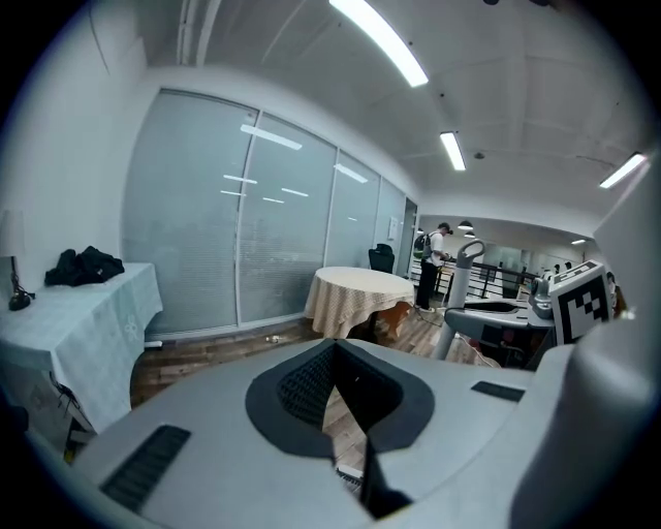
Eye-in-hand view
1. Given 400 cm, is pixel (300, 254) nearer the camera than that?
Yes
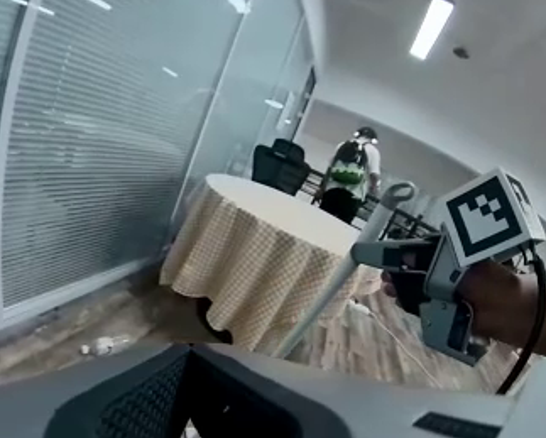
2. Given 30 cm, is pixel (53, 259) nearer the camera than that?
No
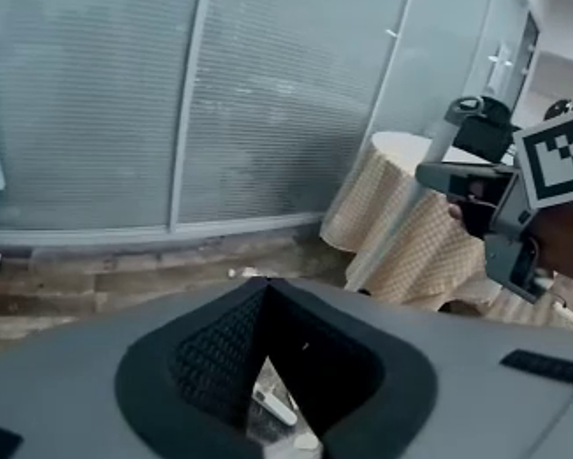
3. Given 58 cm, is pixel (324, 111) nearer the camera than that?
No
